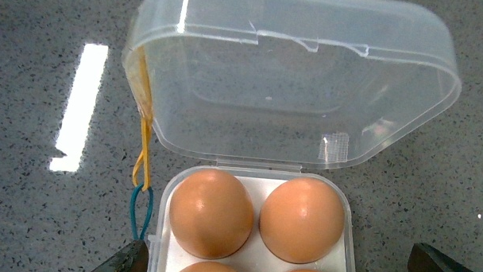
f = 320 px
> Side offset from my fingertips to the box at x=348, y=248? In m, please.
My estimate is 0.044 m right.
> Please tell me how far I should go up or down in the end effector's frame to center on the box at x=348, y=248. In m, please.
Move 0.041 m down.
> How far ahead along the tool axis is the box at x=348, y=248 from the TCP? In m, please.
0.047 m more.
